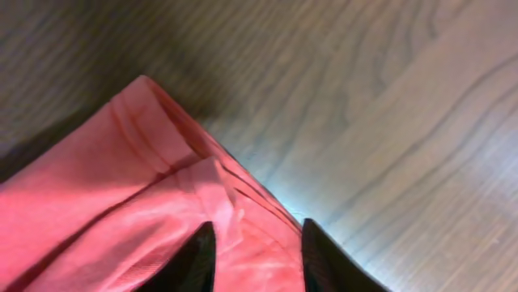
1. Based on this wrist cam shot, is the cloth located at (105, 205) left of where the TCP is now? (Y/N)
Y
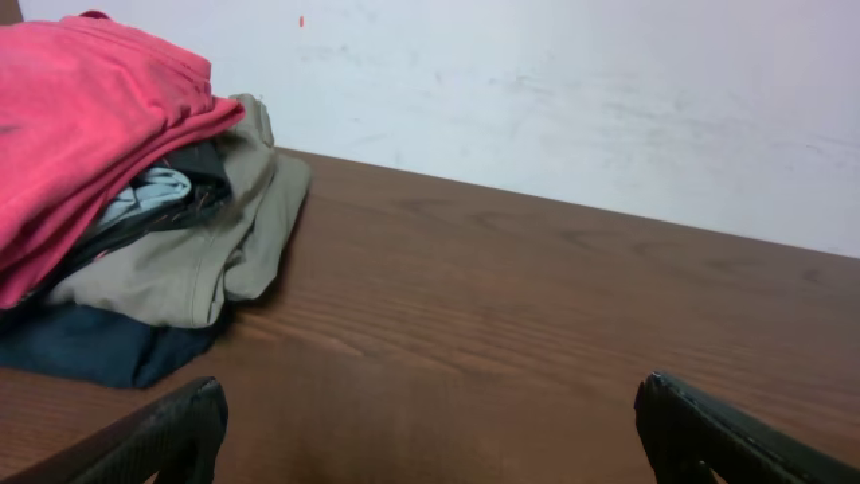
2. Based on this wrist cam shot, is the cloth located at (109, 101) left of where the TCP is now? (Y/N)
Y
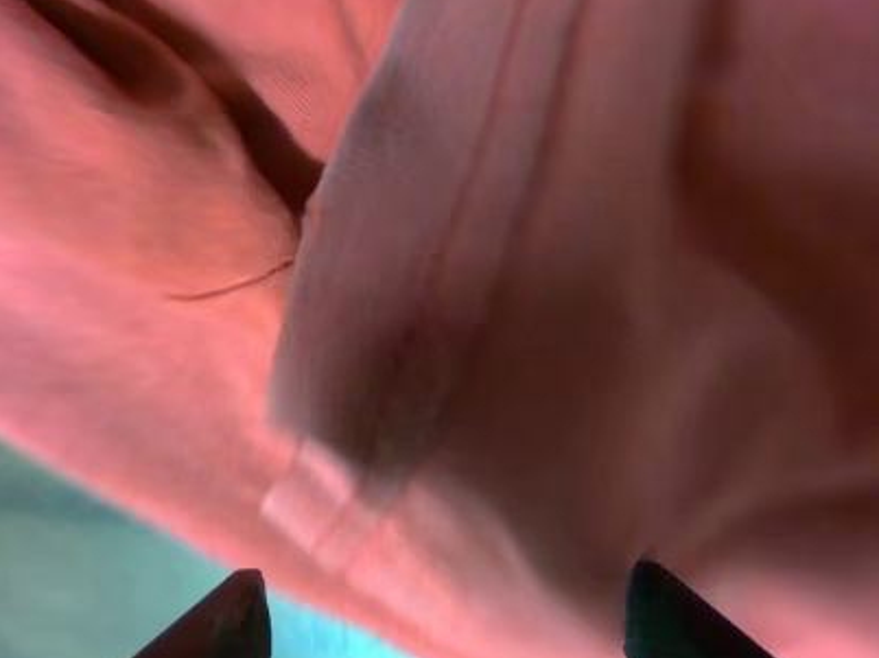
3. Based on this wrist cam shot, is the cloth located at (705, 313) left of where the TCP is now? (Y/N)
N
